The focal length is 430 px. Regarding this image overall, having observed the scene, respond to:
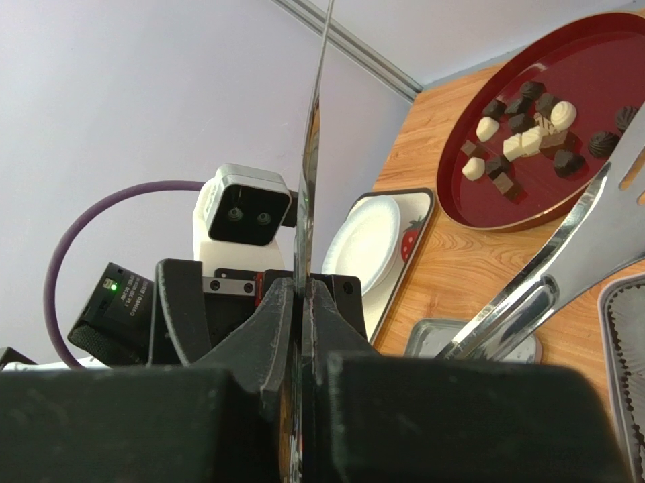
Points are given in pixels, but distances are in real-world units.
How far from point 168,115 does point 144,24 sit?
163mm

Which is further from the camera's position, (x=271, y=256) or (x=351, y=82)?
(x=351, y=82)

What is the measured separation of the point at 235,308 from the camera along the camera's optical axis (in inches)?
9.47

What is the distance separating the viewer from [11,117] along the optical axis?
2.239 feet

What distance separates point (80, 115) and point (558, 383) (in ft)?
2.789

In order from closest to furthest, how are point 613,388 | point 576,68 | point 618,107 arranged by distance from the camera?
point 613,388 → point 618,107 → point 576,68

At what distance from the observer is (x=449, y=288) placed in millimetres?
582

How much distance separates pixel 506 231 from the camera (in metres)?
0.529

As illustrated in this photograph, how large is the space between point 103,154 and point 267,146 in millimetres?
307

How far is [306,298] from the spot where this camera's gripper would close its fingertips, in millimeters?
29

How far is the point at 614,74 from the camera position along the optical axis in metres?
0.506

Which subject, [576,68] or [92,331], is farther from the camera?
[576,68]

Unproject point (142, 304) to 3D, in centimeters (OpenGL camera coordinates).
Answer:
(-11.8, -4.1, -27.6)

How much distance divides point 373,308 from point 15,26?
74.5 centimetres

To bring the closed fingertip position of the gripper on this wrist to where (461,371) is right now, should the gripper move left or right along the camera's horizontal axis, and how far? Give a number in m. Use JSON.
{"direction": "right", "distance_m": 0.021}

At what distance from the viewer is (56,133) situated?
0.712 m

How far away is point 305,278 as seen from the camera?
13.1 centimetres

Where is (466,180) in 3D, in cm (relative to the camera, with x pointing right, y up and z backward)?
(21.1, 9.0, -64.8)

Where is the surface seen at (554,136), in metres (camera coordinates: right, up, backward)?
(0.273, 0.124, -0.524)

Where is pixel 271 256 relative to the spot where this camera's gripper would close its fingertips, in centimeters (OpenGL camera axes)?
(-2.2, 0.7, -12.0)

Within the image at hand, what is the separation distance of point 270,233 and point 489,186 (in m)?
0.430

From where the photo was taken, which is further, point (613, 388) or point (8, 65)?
point (8, 65)

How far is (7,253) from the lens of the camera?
695mm

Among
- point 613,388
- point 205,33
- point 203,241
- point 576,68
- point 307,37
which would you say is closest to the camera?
point 203,241

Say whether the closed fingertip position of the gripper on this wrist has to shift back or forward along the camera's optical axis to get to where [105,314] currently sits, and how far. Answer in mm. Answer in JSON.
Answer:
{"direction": "forward", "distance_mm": 116}

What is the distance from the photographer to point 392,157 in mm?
893
